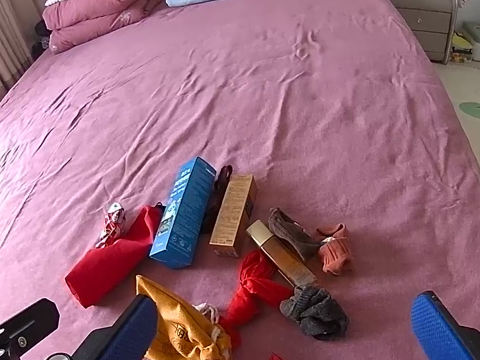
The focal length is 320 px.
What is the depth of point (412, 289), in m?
0.385
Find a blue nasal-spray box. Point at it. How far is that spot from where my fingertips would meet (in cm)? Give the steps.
Where the fingertips would meet: pixel (287, 294), depth ≈ 12.9 cm
Blue nasal-spray box: pixel (175, 242), depth ≈ 41.3 cm
Ahead = object depth - fingertip depth = 41.3 - 12.9 = 28.4 cm
Right of the fingertips ≈ -14.9 cm
Down from the fingertips ≈ 1.3 cm
Distance = √(ahead² + right² + down²) = √(28.4² + (-14.9)² + 1.3²) = 32.1 cm
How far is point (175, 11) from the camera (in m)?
1.229
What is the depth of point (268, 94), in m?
0.666
